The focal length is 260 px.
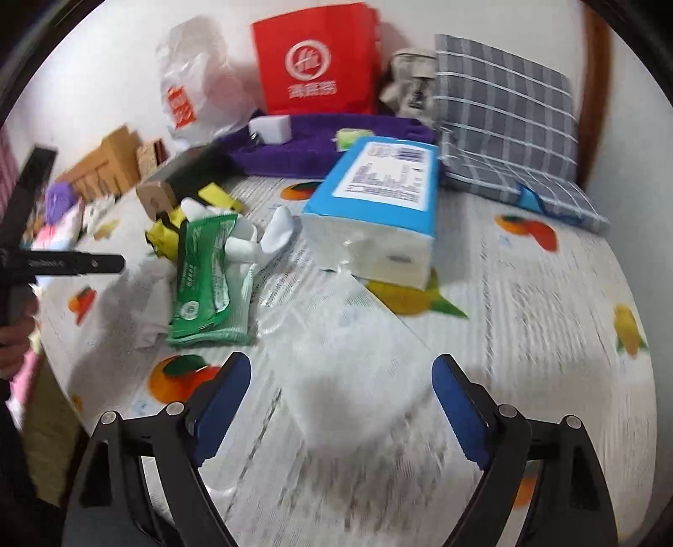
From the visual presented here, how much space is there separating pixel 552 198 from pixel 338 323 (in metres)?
0.301

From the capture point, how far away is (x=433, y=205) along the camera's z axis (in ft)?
0.542

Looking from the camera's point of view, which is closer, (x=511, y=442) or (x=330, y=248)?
(x=511, y=442)

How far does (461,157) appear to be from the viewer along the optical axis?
0.292m

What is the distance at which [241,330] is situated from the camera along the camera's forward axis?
166 millimetres

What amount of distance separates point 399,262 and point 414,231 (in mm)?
30

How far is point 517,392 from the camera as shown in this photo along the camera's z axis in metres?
0.128

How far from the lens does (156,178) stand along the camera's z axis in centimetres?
24.9

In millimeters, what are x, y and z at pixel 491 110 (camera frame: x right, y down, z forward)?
(231, -271, 283)

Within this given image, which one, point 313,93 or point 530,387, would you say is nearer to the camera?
point 530,387

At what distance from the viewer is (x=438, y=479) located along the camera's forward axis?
104 mm

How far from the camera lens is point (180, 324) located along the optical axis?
0.162 m

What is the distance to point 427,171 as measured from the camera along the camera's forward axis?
0.633 feet

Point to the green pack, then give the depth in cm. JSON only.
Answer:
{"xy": [206, 274], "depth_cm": 18.1}

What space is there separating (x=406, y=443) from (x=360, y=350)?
0.213ft

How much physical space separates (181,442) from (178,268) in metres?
0.177

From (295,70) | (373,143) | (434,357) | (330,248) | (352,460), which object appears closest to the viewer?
(352,460)

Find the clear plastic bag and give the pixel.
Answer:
(336, 349)

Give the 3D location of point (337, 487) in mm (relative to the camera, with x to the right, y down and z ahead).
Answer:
(-2, 106, 106)
